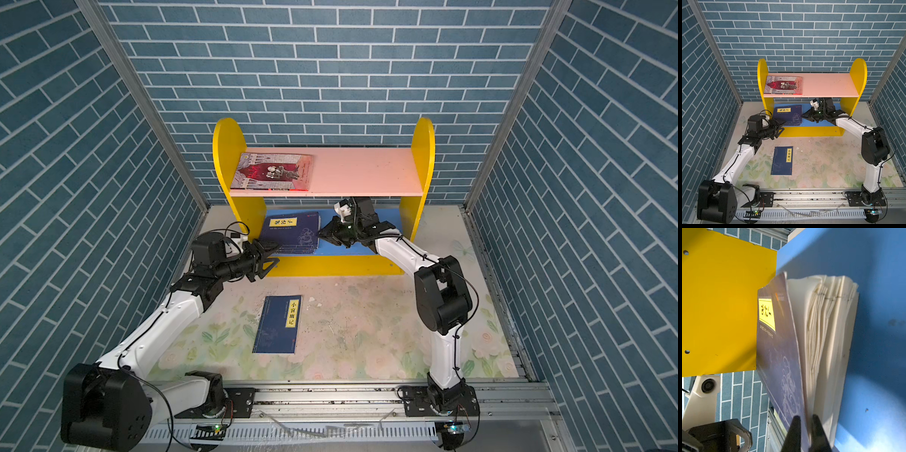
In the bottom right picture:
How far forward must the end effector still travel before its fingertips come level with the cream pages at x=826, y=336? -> 0.027m
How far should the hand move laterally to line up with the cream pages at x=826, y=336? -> Right: 0.017m
